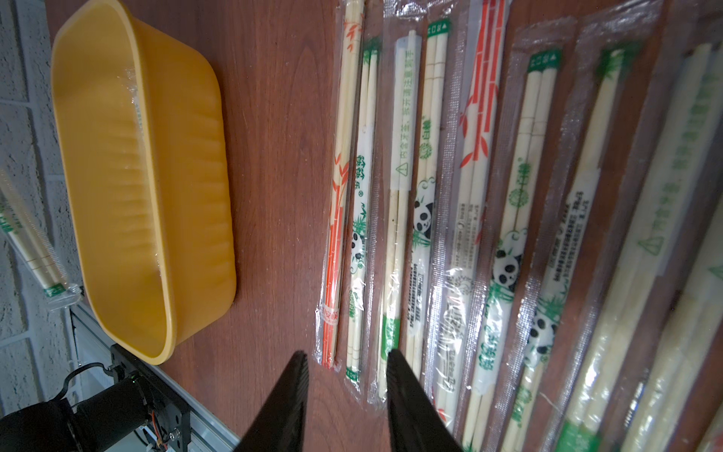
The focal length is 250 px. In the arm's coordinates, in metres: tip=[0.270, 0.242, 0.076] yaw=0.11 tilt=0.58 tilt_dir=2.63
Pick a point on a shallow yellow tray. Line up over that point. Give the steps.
Shallow yellow tray: at (169, 208)
Going straight down, the gripper lands at: (404, 303)
Error right in the image ~ -0.141 m
Error up in the image ~ 0.050 m
Image right, in the arm's axes = (cos(yaw), sin(yaw)) = (cos(0.11), sin(0.11)) = (0.994, 0.110)
Image up, in the arm's axes = (-sin(yaw), cos(yaw)) = (-0.110, 0.994)
Move = error right * image right + error up * image up = -0.141 * (0.994, 0.110) + 0.050 * (-0.110, 0.994) = (-0.146, 0.034) m
Target = tip + move = (0.270, 0.242) + (-0.146, 0.034) = (0.124, 0.276) m
Distance to move = sqrt((-0.146)**2 + 0.034**2) = 0.150 m
Lined up before the move (within 0.02 m)? 0.150 >= 0.02, so no
